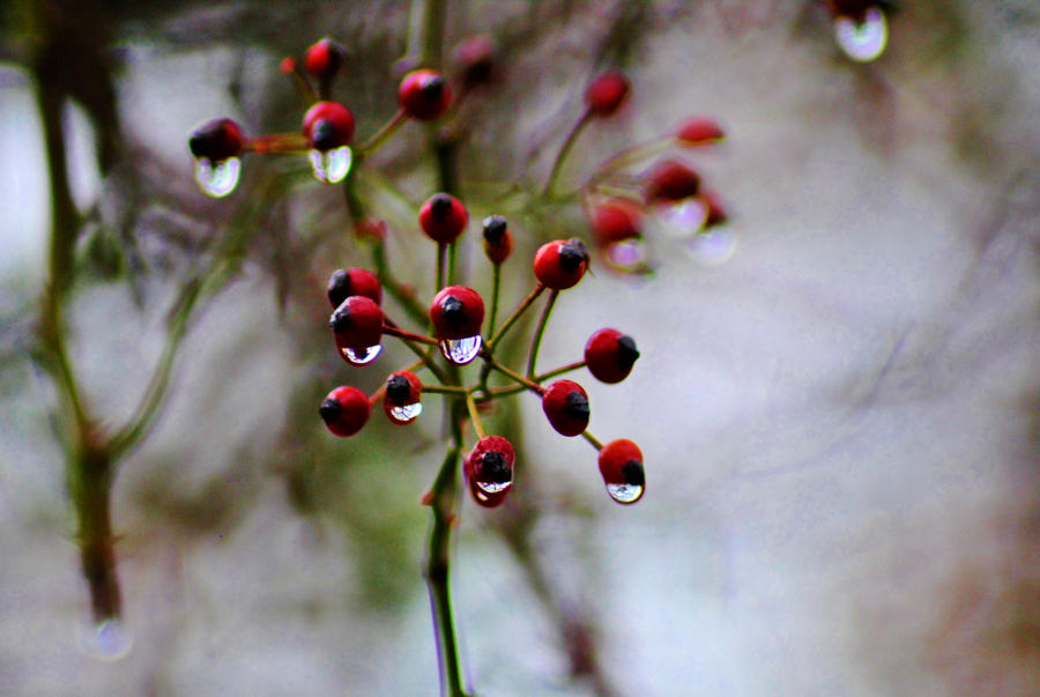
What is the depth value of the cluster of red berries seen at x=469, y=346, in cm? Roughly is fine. ~12 centimetres
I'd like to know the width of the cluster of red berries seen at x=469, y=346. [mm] ~45 millimetres
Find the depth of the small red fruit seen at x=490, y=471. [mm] ~123 millimetres
